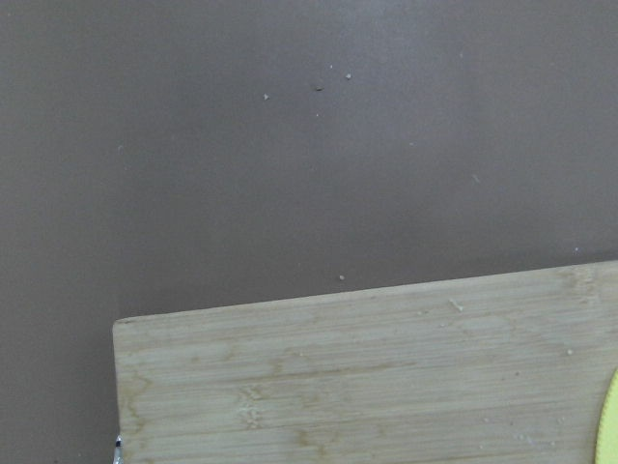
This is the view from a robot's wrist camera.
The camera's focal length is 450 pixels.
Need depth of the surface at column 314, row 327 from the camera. Close to 236 mm.
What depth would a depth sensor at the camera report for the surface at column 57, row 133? About 283 mm from the camera.
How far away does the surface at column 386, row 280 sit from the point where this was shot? 252 mm.
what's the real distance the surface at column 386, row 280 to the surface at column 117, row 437 ~180 mm
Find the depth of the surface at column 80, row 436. Its depth is about 261 mm.
